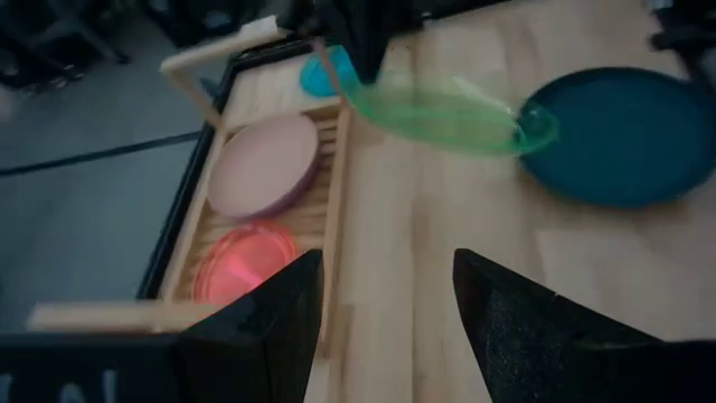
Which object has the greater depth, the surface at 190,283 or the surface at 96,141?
surface at 96,141

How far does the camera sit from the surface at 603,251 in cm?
37.5

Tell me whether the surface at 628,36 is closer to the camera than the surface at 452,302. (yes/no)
No

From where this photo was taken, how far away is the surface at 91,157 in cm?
262.1

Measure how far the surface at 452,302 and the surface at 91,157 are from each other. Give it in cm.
307.3

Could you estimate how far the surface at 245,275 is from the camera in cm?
49.1

